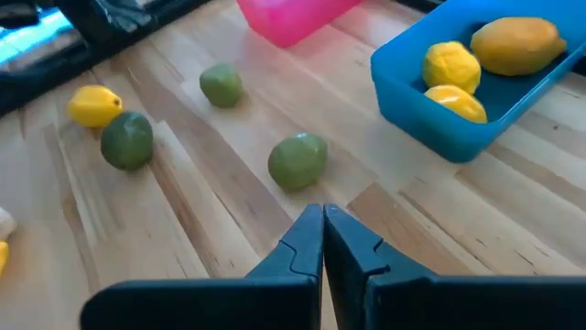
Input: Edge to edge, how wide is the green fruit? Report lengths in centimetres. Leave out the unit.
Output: 5.9
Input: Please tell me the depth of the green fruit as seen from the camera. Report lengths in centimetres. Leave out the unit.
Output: 26.2
